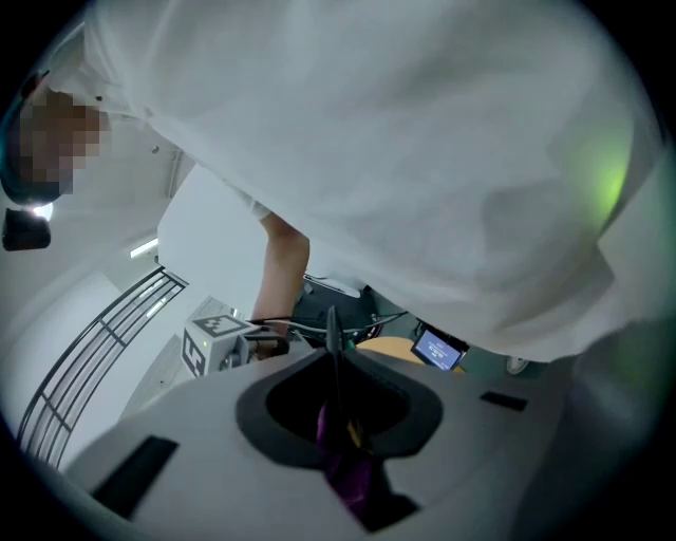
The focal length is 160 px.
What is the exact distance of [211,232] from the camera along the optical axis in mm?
1925

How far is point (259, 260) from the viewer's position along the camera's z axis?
2106mm

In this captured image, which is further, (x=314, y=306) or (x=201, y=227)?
(x=201, y=227)

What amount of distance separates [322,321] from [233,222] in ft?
5.576

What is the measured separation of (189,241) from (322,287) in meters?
2.296

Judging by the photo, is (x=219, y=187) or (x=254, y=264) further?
(x=254, y=264)

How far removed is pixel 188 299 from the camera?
6.982 feet

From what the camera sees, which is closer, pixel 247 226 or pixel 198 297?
pixel 247 226

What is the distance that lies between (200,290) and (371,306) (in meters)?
2.974

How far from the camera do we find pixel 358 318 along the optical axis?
5.553 ft

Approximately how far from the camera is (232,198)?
67.16 inches

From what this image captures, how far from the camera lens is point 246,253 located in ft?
6.763

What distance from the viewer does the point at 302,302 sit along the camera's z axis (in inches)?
58.80

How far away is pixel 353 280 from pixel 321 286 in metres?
0.610

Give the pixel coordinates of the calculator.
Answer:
(437, 350)

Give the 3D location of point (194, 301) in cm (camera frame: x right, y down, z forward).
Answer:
(-240.9, 55.4, 218.3)

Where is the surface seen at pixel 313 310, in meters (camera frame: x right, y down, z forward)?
(-0.218, 0.401, 1.529)

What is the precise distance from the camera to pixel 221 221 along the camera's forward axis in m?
1.845
